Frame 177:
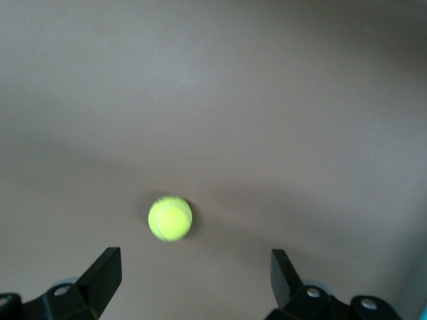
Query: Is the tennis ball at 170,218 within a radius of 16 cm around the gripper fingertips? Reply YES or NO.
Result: NO
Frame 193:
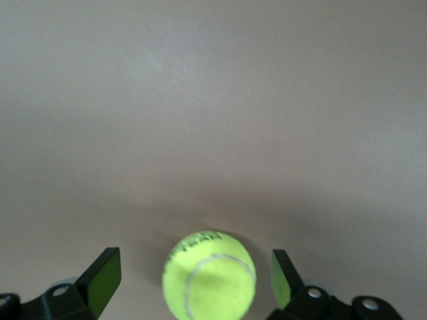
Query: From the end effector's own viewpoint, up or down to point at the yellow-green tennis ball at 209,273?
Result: Down
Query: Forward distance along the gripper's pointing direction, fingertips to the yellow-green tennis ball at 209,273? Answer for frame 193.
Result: 0.9 cm
